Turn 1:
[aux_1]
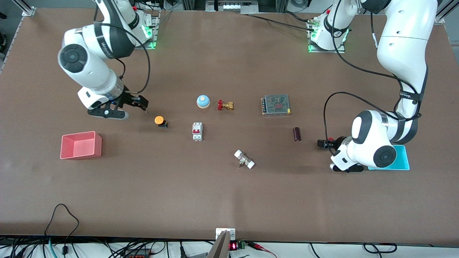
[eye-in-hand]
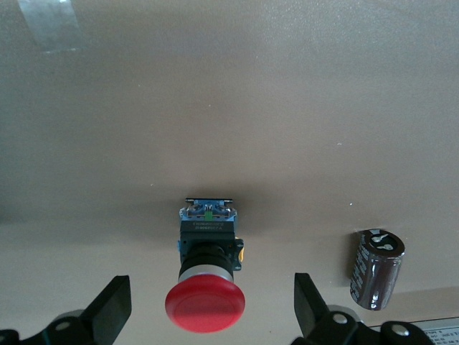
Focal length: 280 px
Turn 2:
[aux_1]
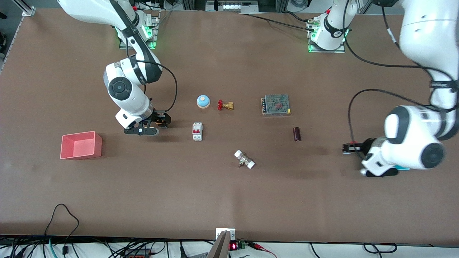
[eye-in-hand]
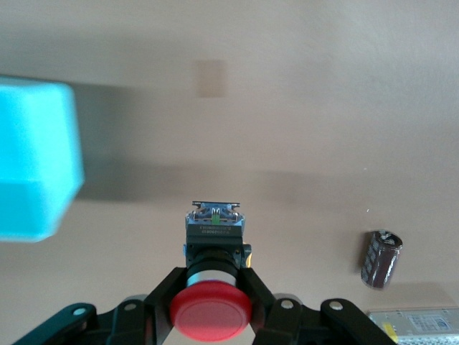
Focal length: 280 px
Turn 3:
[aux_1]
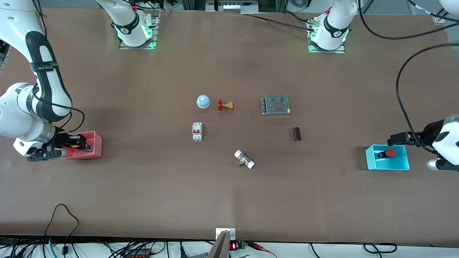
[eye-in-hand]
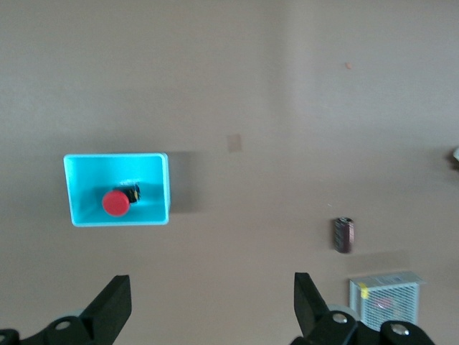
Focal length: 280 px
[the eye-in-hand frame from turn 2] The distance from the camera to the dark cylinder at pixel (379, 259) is 29.7 cm.
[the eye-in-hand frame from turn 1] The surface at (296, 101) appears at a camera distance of 16.3 cm.
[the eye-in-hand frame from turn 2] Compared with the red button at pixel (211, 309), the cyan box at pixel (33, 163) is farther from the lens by 5.5 cm.
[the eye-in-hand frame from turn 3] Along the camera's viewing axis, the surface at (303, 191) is 50.8 cm out.
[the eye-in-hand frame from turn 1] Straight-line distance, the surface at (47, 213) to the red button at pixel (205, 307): 13.1 cm.
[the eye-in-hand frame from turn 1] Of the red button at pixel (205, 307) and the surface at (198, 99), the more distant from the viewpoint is the surface at (198, 99).
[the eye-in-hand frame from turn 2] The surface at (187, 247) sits 15.6 cm from the camera.
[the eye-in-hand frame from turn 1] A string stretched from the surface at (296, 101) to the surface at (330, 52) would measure 3.1 cm.
